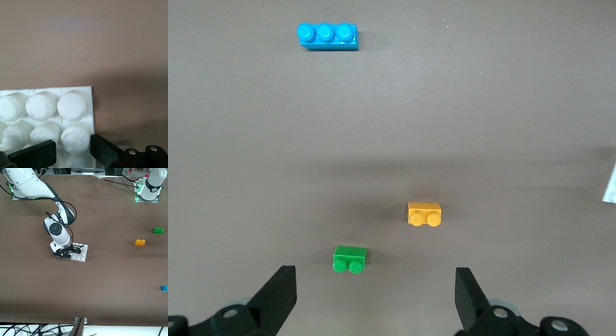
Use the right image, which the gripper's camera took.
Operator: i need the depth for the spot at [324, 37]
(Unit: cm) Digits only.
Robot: 44.3
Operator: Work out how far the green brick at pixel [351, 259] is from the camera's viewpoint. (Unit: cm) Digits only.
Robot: 54.1
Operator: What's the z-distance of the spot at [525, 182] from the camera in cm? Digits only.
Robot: 54.6
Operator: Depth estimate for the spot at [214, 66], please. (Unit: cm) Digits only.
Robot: 49.2
